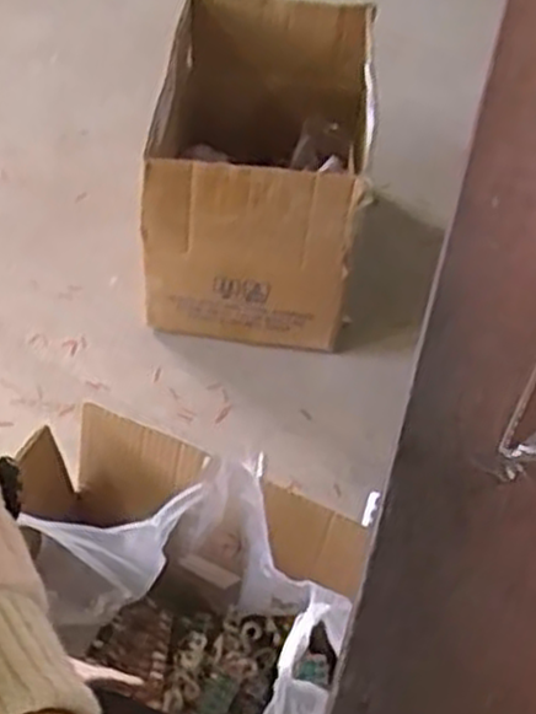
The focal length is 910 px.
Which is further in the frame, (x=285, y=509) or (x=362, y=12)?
(x=362, y=12)

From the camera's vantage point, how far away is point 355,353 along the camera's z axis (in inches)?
52.85

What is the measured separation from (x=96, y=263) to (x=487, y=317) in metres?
1.006

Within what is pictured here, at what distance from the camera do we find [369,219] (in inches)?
59.98

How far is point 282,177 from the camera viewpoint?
108.5cm

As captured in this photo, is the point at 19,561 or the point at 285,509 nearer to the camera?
the point at 19,561

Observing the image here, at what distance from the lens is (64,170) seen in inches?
59.16

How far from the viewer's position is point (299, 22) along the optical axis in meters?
1.349

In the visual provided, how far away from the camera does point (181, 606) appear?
0.965 meters

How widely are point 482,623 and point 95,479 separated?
657 millimetres

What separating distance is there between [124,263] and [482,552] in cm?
106.7

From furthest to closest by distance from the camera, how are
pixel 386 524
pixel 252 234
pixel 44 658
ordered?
pixel 252 234
pixel 386 524
pixel 44 658

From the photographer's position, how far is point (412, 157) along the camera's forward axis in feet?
5.244

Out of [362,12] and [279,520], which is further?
[362,12]

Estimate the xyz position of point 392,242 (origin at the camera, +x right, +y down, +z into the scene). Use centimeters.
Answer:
(19.5, -18.1, 147.7)

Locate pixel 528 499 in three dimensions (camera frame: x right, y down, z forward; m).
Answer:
(0.103, 0.057, 0.375)

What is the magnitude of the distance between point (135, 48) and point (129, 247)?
1.674ft

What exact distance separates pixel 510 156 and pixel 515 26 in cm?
11.0

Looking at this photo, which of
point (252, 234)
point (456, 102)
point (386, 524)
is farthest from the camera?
point (456, 102)

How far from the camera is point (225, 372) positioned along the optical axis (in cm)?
128.0

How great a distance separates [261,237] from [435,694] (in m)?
0.865

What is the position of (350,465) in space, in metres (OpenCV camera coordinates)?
(0.107, 0.142, 1.211)

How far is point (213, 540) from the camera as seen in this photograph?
87.6 cm
